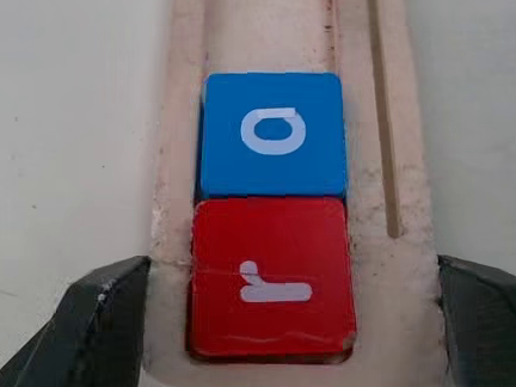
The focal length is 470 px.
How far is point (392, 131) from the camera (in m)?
0.106
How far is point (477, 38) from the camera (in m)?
0.122
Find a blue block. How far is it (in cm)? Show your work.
Pixel: (272, 128)
Endpoints: (202, 135), (344, 135)
Size in pixels = 344 − 202 = 142 px
True size ≈ 3.0 cm
Distance = focal length × true size / size in pixels = 470 × 3.0 / 142 = 9.9 cm
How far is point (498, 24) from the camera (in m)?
0.124
